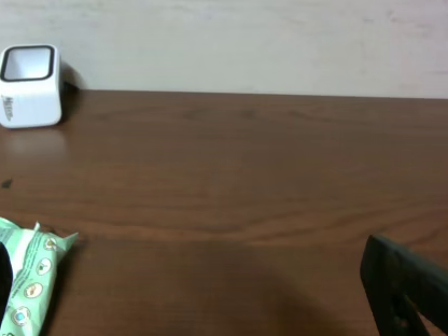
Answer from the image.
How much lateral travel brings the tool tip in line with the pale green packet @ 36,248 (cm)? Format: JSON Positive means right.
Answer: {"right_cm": -11.0}
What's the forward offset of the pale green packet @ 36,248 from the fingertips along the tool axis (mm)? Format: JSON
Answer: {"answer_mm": 134}
